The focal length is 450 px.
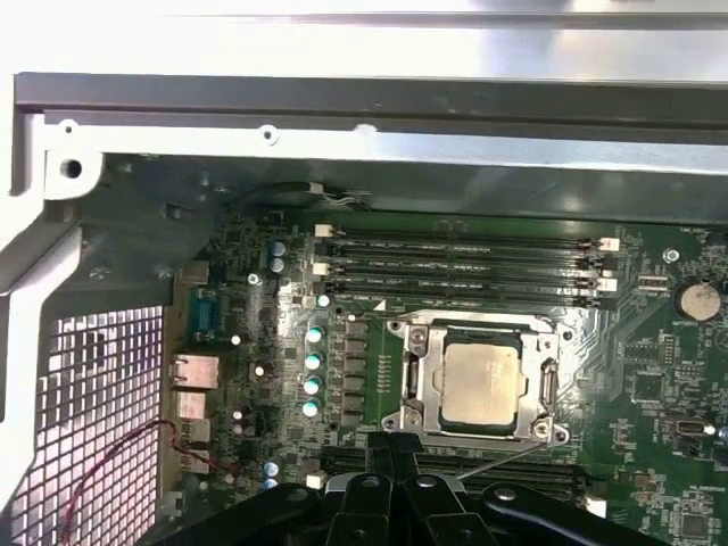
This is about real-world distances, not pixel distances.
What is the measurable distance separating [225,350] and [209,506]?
0.096m

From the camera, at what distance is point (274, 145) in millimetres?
107

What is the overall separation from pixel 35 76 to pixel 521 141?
0.389 ft

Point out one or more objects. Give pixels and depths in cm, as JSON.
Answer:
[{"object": "cpu", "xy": [484, 381], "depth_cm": 24.5}]

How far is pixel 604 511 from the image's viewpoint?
0.759 ft

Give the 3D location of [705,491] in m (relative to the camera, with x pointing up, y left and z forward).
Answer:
(-0.117, -0.189, 0.245)

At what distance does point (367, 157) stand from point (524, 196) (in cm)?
12.2

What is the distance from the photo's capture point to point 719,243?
24.2 centimetres

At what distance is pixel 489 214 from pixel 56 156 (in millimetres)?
199

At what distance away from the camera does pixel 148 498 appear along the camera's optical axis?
0.727 ft

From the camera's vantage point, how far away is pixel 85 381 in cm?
17.1

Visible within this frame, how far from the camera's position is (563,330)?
24.8 cm

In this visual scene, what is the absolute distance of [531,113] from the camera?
0.101 meters

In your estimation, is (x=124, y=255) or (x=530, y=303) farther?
(x=530, y=303)

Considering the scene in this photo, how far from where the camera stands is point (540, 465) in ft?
0.817

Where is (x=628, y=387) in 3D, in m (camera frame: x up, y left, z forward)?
(-0.060, -0.148, 0.247)

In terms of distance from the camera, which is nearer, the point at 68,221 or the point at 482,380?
the point at 68,221

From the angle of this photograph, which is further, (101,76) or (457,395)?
(457,395)
